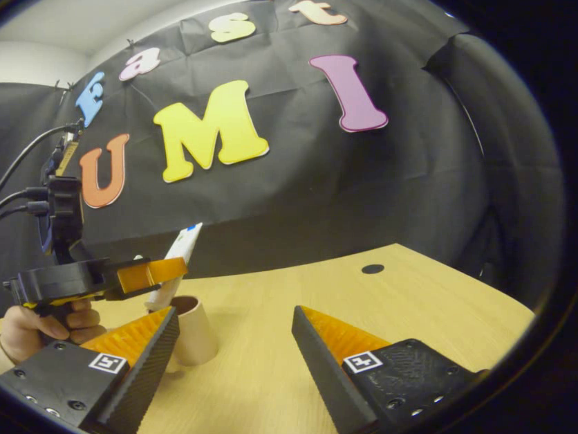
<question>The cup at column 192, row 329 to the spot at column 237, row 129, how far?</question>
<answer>approx. 21.7 in</answer>
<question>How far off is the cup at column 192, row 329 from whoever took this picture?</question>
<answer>approx. 8.0 in</answer>
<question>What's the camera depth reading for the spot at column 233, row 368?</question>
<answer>approx. 8.2 in</answer>
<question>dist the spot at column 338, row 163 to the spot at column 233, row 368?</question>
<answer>approx. 20.1 in</answer>
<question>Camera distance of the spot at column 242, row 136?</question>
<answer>approx. 21.7 in</answer>
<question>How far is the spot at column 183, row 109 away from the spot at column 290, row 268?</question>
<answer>approx. 25.0 in</answer>
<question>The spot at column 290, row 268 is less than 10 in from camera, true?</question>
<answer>no</answer>
